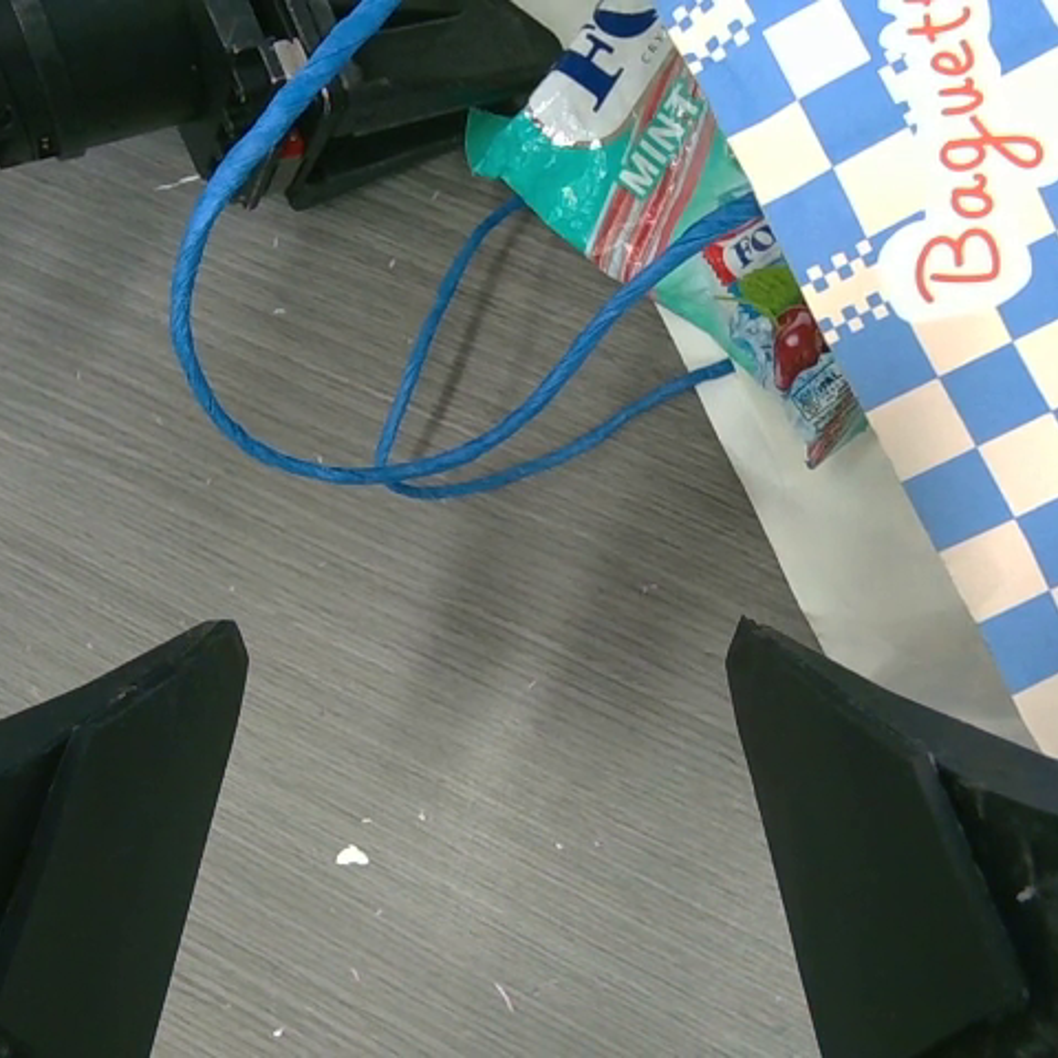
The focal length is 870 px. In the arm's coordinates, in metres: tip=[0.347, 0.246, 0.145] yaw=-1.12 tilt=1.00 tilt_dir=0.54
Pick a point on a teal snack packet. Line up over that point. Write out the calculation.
Teal snack packet: at (618, 155)
Spot straight below the gripper: (546, 644)
Offset right in the picture ~ 0.026 m
Offset up in the picture ~ 0.139 m
Picture right, in the arm's axes = (cos(yaw), sin(yaw)) = (cos(-1.12), sin(-1.12)) = (0.436, -0.900)
Picture up, in the arm's axes = (-sin(yaw), cos(yaw)) = (0.900, 0.436)
Move = offset right * picture right + offset up * picture up = 0.026 * (0.436, -0.900) + 0.139 * (0.900, 0.436) = (0.136, 0.037) m
Target = tip + move = (0.347, 0.246) + (0.136, 0.037) = (0.483, 0.283) m
Length of the move = sqrt(0.136**2 + 0.037**2) = 0.141 m
Already lined up (within 0.02 m)? 0.141 >= 0.02, so no
